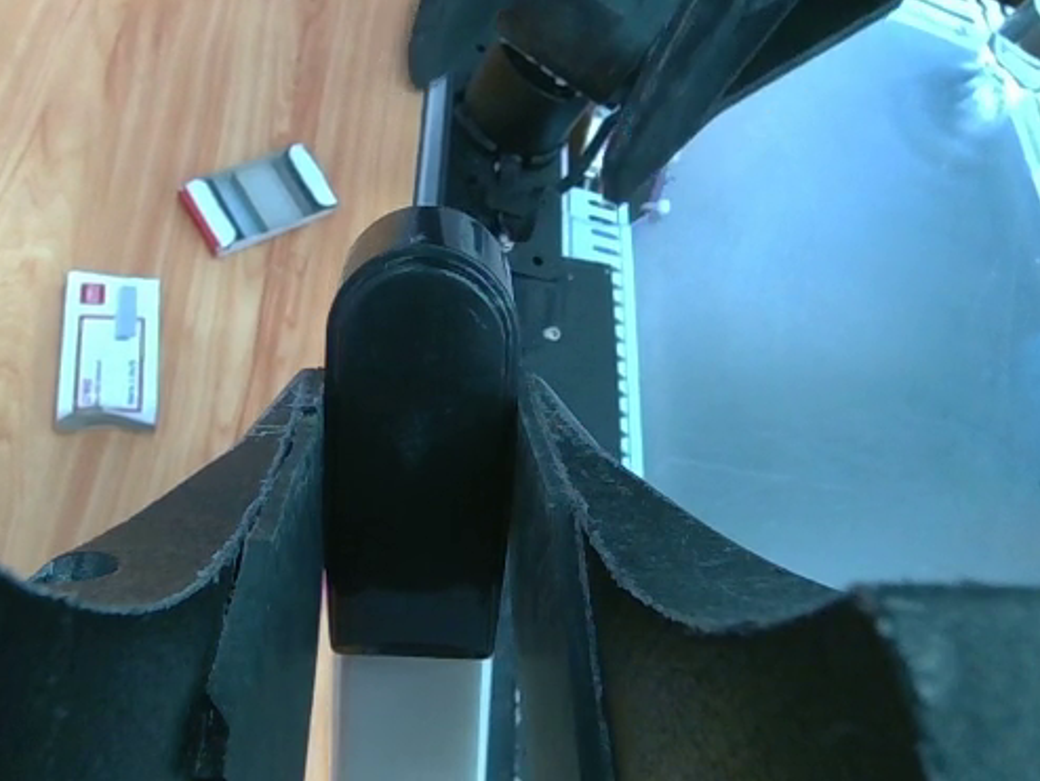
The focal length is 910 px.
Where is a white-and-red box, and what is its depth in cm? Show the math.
Pixel: (112, 304)
Edge pixels: (61, 350), (156, 354)
Size in pixels = √((156 − 61)² + (354 − 350)²) = 95 px
True size ≈ 3.8 cm
Distance from the camera = focal length × true size ÷ size in pixels = 910 × 3.8 ÷ 95 = 36.4 cm
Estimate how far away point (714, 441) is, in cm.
48.2
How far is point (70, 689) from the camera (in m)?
0.046
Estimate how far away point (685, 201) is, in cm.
55.9
